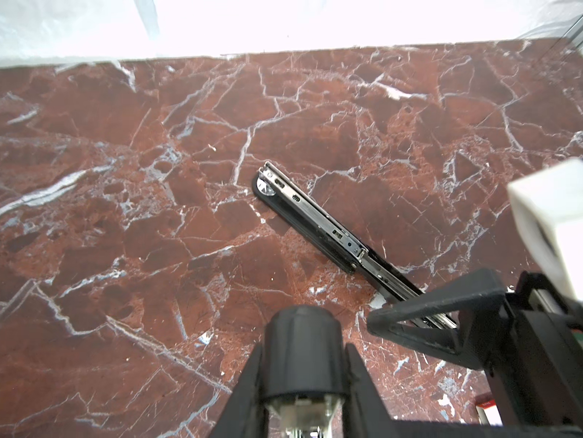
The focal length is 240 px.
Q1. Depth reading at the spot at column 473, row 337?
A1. about 14.3 cm

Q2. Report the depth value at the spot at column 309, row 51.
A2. about 39.3 cm

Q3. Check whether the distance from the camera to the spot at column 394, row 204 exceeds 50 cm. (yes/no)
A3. no

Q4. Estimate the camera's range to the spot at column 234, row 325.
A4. about 24.0 cm

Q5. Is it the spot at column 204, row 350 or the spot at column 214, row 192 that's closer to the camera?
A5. the spot at column 204, row 350

